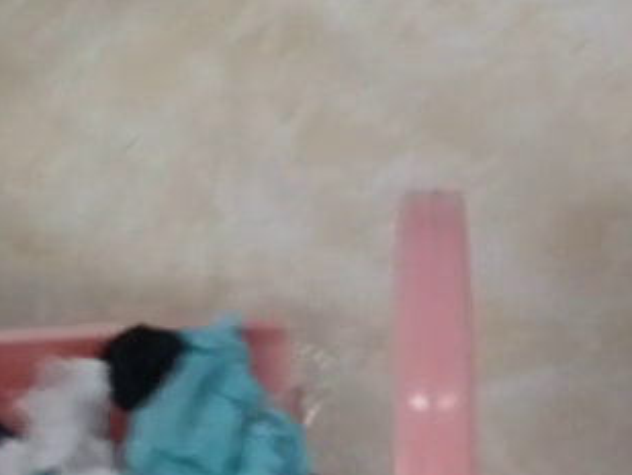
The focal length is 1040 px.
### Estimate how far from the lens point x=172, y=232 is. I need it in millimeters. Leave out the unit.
341

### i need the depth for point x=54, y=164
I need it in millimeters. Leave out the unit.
353

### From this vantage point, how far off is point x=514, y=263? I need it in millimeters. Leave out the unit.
330

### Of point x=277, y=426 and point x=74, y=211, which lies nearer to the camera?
point x=277, y=426

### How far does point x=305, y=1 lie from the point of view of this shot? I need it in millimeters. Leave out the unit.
374

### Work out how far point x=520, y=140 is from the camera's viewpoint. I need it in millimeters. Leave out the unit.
348

